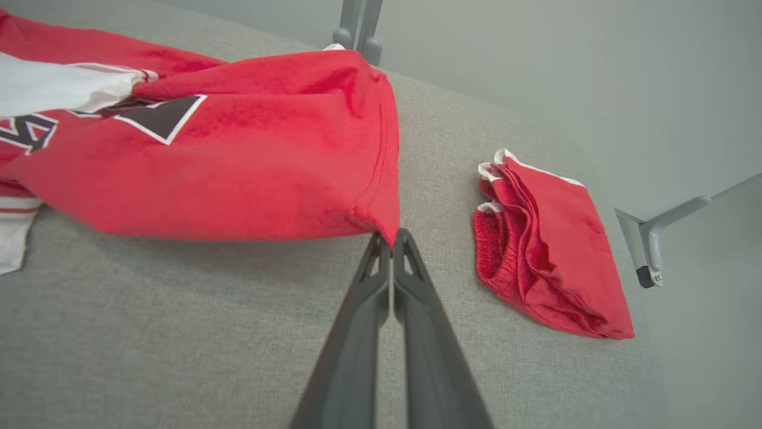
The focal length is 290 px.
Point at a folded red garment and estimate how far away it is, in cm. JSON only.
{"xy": [547, 238], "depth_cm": 24.6}
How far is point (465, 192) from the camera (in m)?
0.317
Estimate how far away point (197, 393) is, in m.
0.183
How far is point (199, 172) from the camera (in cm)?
16.3
